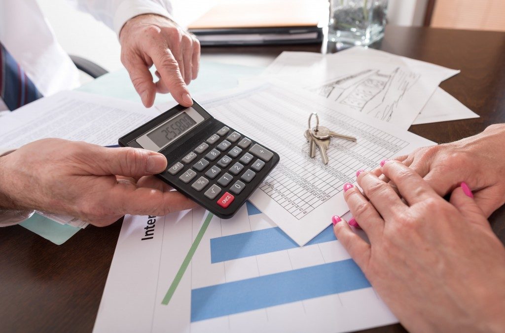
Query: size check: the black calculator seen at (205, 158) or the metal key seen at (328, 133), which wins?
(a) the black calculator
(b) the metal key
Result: a
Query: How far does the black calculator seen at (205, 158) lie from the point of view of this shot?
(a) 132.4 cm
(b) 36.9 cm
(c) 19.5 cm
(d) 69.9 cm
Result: b
